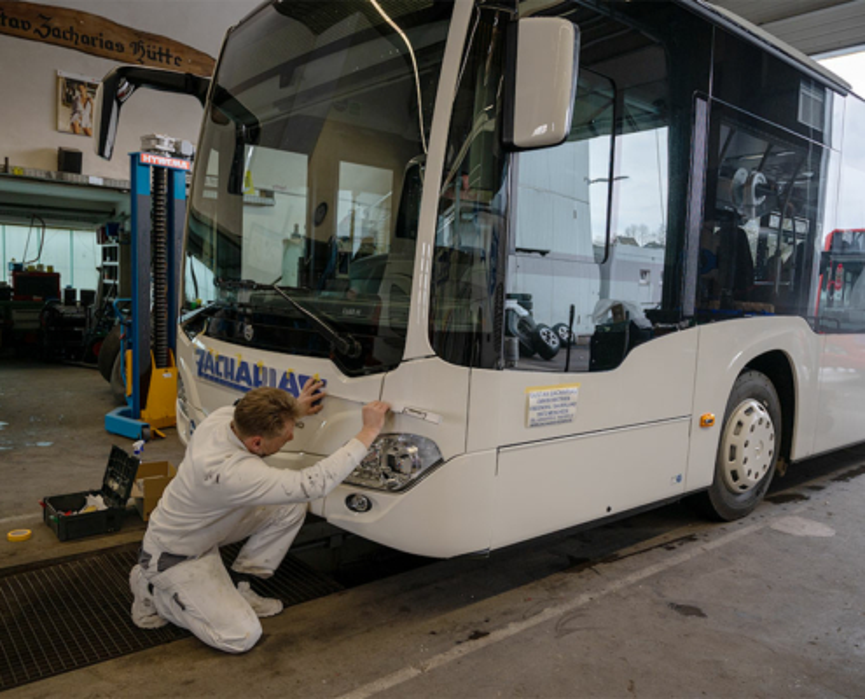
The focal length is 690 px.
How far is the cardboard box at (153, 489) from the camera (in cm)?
416.4
